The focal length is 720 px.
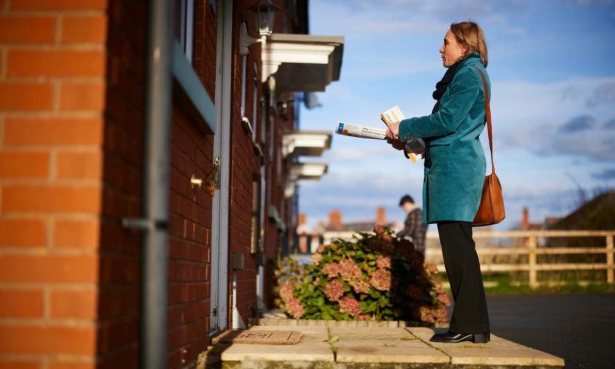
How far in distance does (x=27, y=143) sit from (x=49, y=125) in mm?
78

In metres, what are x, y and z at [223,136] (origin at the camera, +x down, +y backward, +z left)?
(-0.35, -5.16, 0.60)

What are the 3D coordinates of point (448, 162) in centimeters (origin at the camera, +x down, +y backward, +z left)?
(-12, -404, -79)

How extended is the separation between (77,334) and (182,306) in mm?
1250

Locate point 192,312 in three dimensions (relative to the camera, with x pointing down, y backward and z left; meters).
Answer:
(0.62, -3.46, 0.55)

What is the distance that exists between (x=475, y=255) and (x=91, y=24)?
2.66 meters

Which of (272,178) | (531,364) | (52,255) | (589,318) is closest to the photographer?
(52,255)

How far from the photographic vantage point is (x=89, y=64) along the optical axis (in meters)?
2.02

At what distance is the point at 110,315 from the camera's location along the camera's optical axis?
2.07 m

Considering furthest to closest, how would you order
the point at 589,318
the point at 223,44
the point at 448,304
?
the point at 589,318 → the point at 448,304 → the point at 223,44

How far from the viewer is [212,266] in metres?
4.85

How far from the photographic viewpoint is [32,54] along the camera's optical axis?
203 cm

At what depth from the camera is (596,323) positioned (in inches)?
331

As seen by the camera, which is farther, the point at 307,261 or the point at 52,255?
the point at 307,261

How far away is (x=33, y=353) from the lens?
1.93 meters

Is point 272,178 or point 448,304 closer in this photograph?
point 448,304

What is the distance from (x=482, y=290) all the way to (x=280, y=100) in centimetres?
831

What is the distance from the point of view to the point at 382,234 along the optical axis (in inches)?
278

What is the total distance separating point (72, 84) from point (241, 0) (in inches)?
169

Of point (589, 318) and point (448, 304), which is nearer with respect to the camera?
point (448, 304)

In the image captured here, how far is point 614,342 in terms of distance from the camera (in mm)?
6406

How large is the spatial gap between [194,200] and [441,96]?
169 centimetres

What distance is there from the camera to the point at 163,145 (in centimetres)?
216
